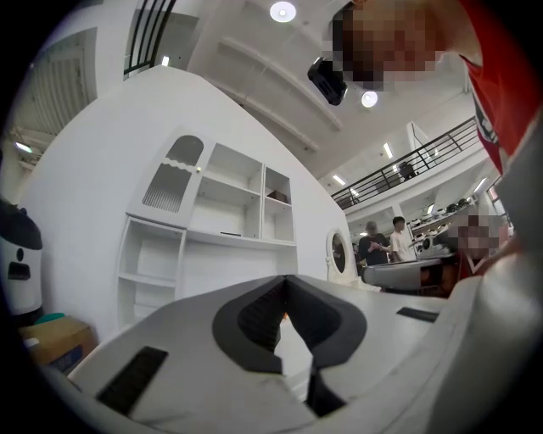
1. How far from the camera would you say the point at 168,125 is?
74.9 cm
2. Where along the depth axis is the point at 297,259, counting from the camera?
80.3 cm
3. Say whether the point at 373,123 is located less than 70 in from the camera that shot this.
Nope
